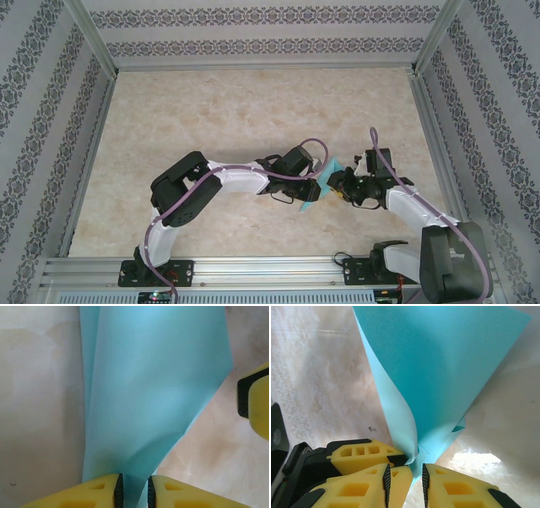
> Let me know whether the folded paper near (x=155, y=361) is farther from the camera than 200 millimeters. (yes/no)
no
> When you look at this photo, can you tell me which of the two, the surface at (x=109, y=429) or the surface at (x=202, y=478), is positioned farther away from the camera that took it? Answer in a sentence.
Of the surface at (x=109, y=429) and the surface at (x=202, y=478), the one sitting further away is the surface at (x=202, y=478).
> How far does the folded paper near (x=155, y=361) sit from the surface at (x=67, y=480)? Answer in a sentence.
The distance from the surface at (x=67, y=480) to the folded paper near (x=155, y=361) is 58 millimeters.
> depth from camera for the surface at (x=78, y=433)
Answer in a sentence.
The camera depth at the surface at (x=78, y=433) is 87 millimeters.
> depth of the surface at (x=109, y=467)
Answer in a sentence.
The depth of the surface at (x=109, y=467) is 91 millimeters.
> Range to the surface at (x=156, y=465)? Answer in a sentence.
Judging by eye, the surface at (x=156, y=465) is 101 millimeters from the camera.
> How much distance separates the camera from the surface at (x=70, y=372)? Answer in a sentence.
The estimated depth of the surface at (x=70, y=372) from the camera is 84 millimeters.
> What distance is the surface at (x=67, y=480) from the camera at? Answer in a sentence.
The estimated depth of the surface at (x=67, y=480) from the camera is 86 millimeters.
